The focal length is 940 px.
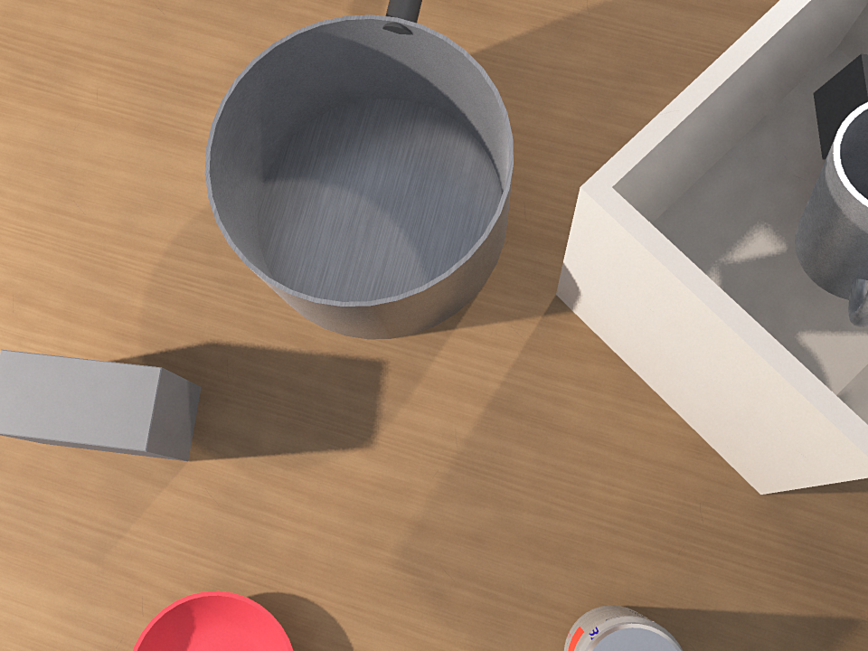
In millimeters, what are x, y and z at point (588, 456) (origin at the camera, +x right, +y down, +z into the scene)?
(109, 93, 668)

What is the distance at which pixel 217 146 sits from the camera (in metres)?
0.62

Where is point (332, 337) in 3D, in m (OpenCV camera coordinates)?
(-0.075, 0.009, 0.699)

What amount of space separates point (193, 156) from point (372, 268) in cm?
17.2

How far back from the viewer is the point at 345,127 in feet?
2.40

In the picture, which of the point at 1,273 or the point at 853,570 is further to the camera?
the point at 1,273

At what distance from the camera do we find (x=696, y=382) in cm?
57.5

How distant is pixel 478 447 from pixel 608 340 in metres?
0.12

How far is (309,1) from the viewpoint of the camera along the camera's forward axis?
29.98 inches

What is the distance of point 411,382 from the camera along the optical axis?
27.09 inches

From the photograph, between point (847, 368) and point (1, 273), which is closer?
point (847, 368)

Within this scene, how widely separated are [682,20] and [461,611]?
47.7cm

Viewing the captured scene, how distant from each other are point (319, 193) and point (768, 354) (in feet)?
1.25

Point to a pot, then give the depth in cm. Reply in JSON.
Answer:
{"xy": [364, 173], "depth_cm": 72.2}

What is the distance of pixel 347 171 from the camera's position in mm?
723

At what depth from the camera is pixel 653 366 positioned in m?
0.63

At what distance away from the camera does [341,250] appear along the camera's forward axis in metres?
0.71
